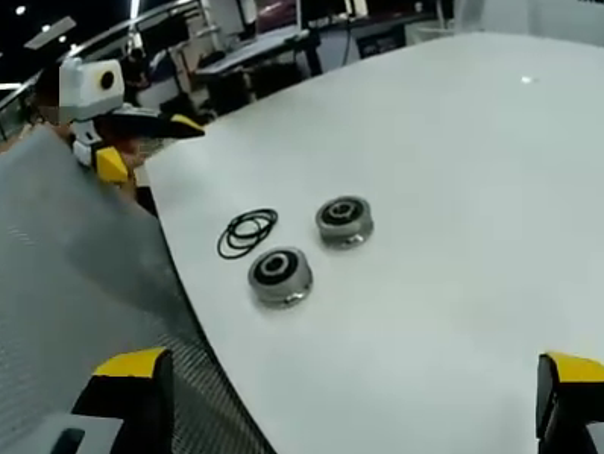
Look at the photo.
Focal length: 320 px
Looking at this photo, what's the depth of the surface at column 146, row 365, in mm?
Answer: 97 millimeters
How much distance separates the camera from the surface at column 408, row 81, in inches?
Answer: 20.3 inches
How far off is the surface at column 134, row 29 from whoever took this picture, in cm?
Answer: 432.7 centimeters
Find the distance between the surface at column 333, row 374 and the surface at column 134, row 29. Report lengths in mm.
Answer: 6228 millimeters
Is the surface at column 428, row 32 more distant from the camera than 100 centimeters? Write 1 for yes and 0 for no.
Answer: 1
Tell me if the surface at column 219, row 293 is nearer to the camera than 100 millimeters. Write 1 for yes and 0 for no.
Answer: 0
